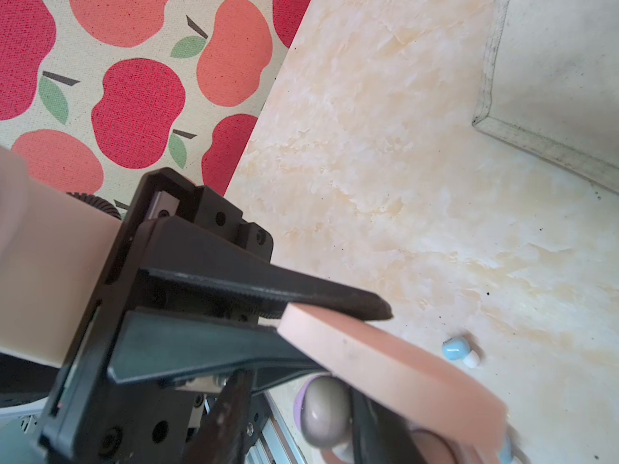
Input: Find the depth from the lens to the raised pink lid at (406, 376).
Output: 6.7 cm.
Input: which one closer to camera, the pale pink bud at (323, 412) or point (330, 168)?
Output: The pale pink bud at (323, 412).
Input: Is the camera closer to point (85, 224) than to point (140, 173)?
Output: Yes.
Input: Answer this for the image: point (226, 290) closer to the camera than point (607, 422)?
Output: Yes.
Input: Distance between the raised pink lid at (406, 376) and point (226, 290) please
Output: 5.7 cm.
